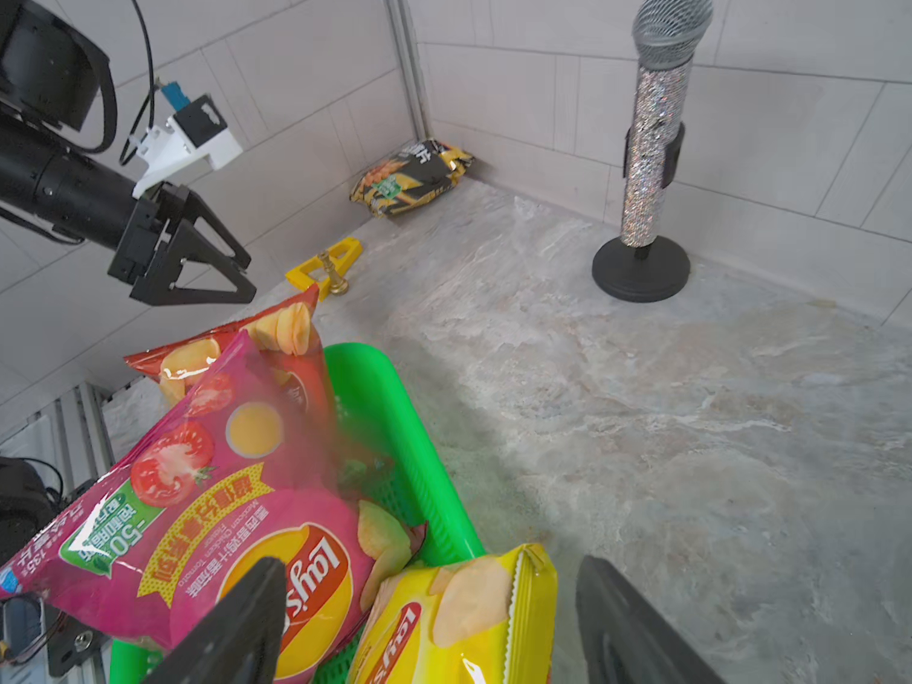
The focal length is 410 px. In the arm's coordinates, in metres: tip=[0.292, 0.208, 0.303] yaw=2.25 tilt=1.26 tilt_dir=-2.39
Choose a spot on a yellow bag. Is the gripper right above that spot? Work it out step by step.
Yellow bag: at (458, 625)
Spot straight below the gripper: (487, 669)
Offset right in the picture ≈ -0.013 m
Offset up in the picture ≈ 0.018 m
Picture right, in the arm's axes = (cos(yaw), sin(yaw)) = (cos(2.25), sin(2.25)) = (-0.628, 0.778)
Picture up, in the arm's axes = (-sin(yaw), cos(yaw)) = (-0.778, -0.628)
Move = offset right × picture right + offset up × picture up = -0.013 × (-0.628, 0.778) + 0.018 × (-0.778, -0.628) = (-0.006, -0.021) m
Target = tip + move = (0.292, 0.208) + (-0.006, -0.021) = (0.286, 0.187) m
Length of the move = √((-0.006)² + (-0.021)²) = 0.022 m
Lined up (within 0.02 m)? 0.022 ≥ 0.02, so no
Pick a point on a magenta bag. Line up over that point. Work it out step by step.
Magenta bag: at (216, 496)
Spot straight below the gripper: (487, 669)
Offset right in the picture ≈ -0.179 m
Offset up in the picture ≈ 0.097 m
Picture right, in the arm's axes = (cos(yaw), sin(yaw)) = (cos(2.25), sin(2.25)) = (-0.628, 0.778)
Picture up, in the arm's axes = (-sin(yaw), cos(yaw)) = (-0.778, -0.628)
Move = offset right × picture right + offset up × picture up = -0.179 × (-0.628, 0.778) + 0.097 × (-0.778, -0.628) = (0.037, -0.200) m
Target = tip + move = (0.292, 0.208) + (0.037, -0.200) = (0.329, 0.008) m
Length of the move = √(0.037² + (-0.200)²) = 0.203 m
Already lined up (within 0.02 m)? 0.203 ≥ 0.02, so no
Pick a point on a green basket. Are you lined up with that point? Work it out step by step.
Green basket: at (382, 403)
Spot straight below the gripper: (487, 669)
Offset right in the picture ≈ -0.096 m
Offset up in the picture ≈ 0.217 m
Picture right, in the arm's axes = (cos(yaw), sin(yaw)) = (cos(2.25), sin(2.25)) = (-0.628, 0.778)
Picture up, in the arm's axes = (-sin(yaw), cos(yaw)) = (-0.778, -0.628)
Move = offset right × picture right + offset up × picture up = -0.096 × (-0.628, 0.778) + 0.217 × (-0.778, -0.628) = (-0.109, -0.211) m
Target = tip + move = (0.292, 0.208) + (-0.109, -0.211) = (0.183, -0.003) m
Length of the move = √((-0.109)² + (-0.211)²) = 0.237 m
Lined up (within 0.02 m)? 0.237 ≥ 0.02, so no
